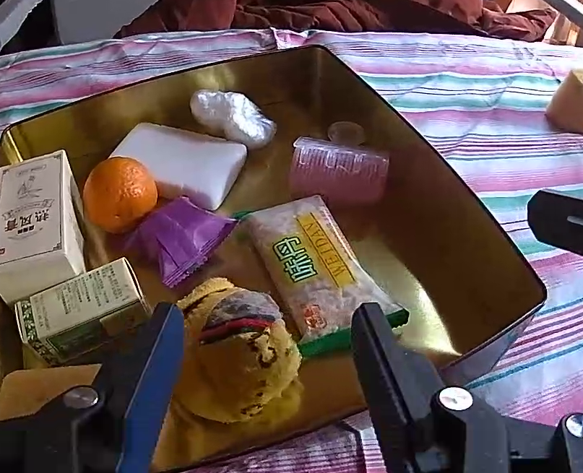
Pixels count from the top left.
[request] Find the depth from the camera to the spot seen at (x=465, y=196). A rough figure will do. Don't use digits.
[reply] Two hundred forty-one millimetres.
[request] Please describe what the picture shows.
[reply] The picture shows an open brown container holding assorted small objects, resting on a striped cloth, with dark gripper parts visible at the edge.
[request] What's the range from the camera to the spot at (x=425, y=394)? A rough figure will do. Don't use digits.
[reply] Eighty-two millimetres.
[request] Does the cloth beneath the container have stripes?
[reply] Yes, the cloth beneath the container is striped.
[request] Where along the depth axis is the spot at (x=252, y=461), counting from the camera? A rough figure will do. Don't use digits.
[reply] One hundred ninety-four millimetres.
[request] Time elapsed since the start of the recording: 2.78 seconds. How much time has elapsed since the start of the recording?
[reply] The elapsed time is 2.78 seconds.
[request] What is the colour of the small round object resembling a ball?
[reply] The small round object is orange.
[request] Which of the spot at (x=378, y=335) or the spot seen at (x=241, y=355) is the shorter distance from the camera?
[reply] The spot at (x=378, y=335).
